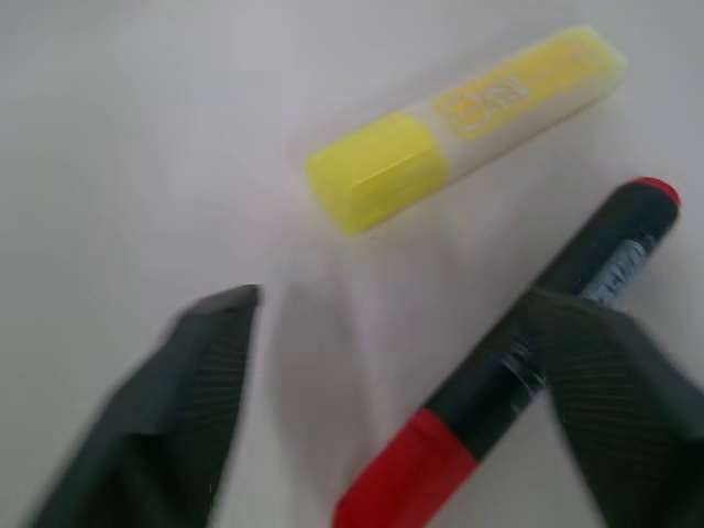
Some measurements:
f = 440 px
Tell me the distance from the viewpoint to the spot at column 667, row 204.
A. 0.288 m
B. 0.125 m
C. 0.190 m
B
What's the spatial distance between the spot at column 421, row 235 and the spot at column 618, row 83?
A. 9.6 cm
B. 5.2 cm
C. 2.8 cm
A
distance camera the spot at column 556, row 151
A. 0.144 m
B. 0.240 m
A
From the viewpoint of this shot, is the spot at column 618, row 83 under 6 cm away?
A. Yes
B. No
B
